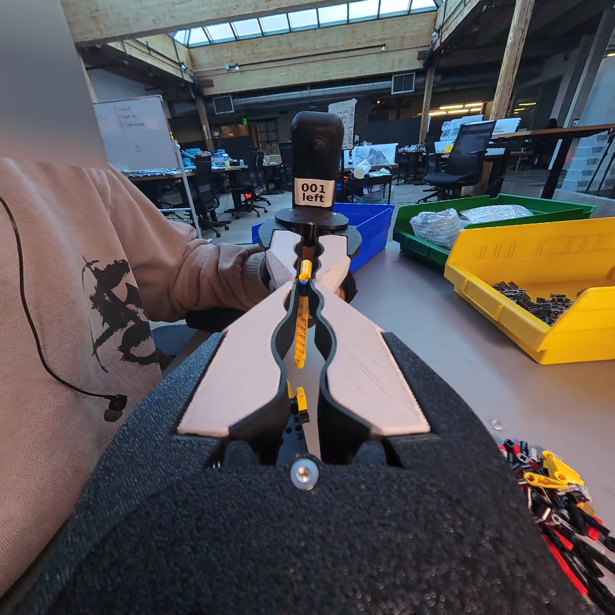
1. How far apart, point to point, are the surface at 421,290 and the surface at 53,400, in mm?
roughly 481 millimeters
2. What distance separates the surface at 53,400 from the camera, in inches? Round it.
roughly 7 inches
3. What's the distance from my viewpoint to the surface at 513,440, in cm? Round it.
roughly 22 centimeters
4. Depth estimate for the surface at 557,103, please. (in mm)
roughly 4872 millimeters
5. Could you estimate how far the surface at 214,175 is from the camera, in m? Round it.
roughly 4.32 meters
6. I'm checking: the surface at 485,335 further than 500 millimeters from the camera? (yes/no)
no
